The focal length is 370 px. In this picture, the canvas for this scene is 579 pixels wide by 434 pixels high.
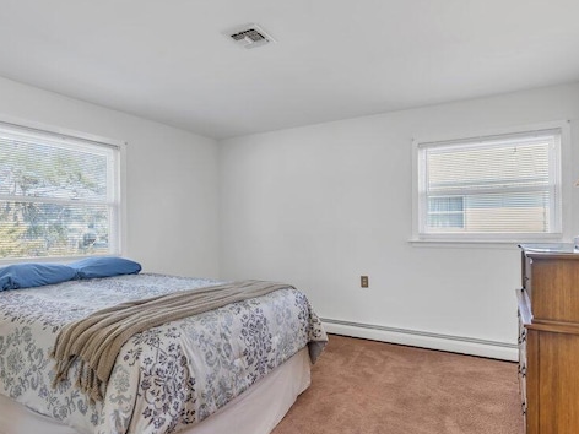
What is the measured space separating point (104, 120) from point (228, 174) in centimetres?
160

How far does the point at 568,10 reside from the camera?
6.58 feet

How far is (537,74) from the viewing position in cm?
282

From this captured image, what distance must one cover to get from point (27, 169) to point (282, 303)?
7.75ft

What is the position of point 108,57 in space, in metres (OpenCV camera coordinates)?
(-1.21, -1.06, 2.51)

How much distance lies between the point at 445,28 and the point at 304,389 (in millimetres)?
2470

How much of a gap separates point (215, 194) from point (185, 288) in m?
2.37

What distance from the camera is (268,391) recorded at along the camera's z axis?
2.09 meters

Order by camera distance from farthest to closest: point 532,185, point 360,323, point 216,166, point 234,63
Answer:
1. point 216,166
2. point 360,323
3. point 532,185
4. point 234,63

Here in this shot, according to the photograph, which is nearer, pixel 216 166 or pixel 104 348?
pixel 104 348

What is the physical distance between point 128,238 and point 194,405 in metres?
2.49

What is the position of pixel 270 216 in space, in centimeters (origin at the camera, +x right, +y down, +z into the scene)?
(-23, 0, 443)

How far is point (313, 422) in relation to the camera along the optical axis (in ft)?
6.93

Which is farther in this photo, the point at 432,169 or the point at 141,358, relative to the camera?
the point at 432,169

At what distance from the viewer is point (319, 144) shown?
410 cm

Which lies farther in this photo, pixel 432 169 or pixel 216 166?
pixel 216 166

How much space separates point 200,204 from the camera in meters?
4.53

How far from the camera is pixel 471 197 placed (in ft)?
11.0

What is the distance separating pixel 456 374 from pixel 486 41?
2.38 metres

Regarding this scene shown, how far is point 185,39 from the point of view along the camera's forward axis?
230 centimetres

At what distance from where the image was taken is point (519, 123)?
3143 mm

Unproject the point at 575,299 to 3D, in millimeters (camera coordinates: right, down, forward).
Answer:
(1197, 348, 1500)

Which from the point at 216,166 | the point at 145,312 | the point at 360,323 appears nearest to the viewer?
the point at 145,312
